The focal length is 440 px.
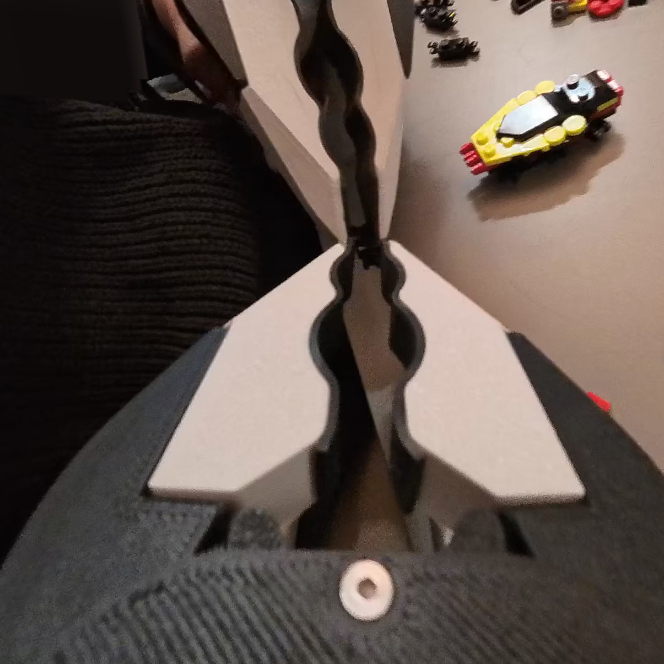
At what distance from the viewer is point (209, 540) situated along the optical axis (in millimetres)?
64

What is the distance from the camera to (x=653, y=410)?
13.9cm

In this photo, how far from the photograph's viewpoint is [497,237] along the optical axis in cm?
18.2

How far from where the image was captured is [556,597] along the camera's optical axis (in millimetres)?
51

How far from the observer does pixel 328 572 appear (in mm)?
55

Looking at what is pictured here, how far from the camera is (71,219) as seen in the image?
183 millimetres

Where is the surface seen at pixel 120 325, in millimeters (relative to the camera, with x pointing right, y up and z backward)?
(-79, 5, -180)

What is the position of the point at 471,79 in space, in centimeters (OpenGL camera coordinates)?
(7.5, 13.4, -21.3)

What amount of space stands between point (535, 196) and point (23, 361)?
0.203 metres

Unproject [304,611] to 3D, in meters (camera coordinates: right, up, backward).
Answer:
(-0.002, -0.030, -0.052)

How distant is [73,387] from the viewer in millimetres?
170

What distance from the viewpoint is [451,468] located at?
2.70 inches

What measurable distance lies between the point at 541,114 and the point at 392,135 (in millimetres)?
65

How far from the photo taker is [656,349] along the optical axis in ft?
0.467
